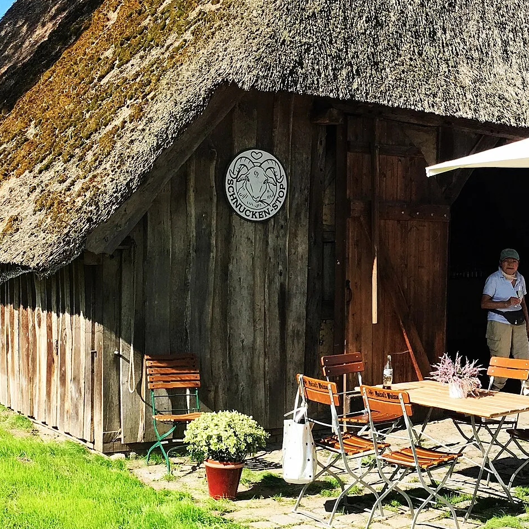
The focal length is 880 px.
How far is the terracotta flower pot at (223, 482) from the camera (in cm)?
630.9
